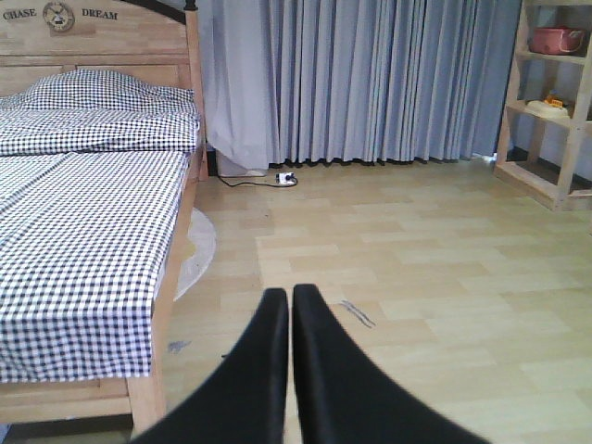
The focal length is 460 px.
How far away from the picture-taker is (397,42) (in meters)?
2.838

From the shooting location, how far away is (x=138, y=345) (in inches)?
39.49

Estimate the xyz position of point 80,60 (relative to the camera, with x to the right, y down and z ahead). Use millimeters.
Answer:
(-1237, -925, 2596)

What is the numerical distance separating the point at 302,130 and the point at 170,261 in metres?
1.885

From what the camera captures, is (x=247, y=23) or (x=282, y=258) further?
(x=247, y=23)

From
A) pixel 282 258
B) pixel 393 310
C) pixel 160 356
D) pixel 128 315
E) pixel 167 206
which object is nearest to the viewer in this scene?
pixel 128 315

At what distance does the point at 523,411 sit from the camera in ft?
4.015

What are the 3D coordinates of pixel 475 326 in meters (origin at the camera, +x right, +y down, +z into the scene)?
(0.583, 0.339, 1.535)

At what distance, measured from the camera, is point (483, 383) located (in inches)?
51.71

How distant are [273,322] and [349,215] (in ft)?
7.372

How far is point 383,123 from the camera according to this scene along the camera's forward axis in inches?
120.47

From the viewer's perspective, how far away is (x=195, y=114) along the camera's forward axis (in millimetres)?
1893

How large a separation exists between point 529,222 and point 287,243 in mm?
1212

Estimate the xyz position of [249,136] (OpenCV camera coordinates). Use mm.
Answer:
(-279, -515, 2749)

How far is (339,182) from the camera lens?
2.823m

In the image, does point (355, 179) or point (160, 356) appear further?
point (355, 179)

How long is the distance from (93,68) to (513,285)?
243.8cm

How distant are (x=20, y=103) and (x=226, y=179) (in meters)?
1.226

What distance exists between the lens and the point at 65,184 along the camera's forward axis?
1.514 m

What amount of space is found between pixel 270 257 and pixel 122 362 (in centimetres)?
96.7

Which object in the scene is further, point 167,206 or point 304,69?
point 304,69

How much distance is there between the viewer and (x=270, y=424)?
6.9 centimetres

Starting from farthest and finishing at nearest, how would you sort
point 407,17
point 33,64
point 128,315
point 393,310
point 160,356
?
point 407,17, point 33,64, point 393,310, point 160,356, point 128,315
